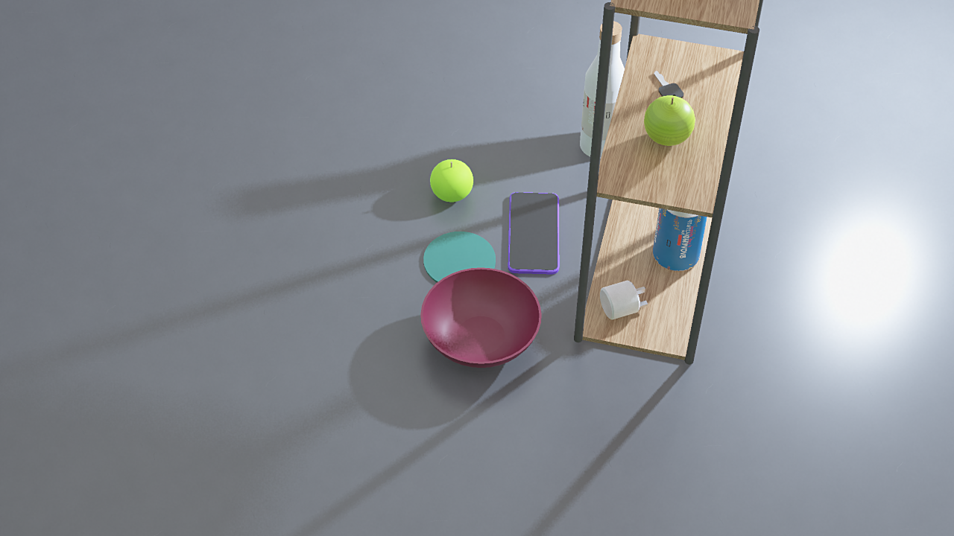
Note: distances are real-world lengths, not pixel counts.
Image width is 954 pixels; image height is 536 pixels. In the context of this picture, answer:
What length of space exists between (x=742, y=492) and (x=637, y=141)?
45.7 centimetres

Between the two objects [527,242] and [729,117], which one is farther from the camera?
[527,242]

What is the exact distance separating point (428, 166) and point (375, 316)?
0.286 m

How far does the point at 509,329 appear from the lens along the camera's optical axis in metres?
2.016

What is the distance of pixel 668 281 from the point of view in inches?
81.35

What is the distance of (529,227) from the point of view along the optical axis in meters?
2.127

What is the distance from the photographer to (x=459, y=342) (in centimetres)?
200.4

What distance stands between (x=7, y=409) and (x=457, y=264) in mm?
631

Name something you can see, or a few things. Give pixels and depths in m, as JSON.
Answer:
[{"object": "charger", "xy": [621, 299], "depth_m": 1.996}, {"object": "phone", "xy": [534, 233], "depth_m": 2.120}]

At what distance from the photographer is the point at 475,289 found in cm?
203.6

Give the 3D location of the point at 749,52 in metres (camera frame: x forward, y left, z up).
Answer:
(1.553, -0.283, 0.224)

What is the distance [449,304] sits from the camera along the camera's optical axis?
6.646ft

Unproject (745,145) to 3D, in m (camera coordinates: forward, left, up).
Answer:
(2.241, -0.403, 0.184)

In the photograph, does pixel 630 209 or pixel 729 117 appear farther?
pixel 630 209

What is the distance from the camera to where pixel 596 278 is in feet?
6.786

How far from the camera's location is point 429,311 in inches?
78.69

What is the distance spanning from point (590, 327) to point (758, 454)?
283 millimetres
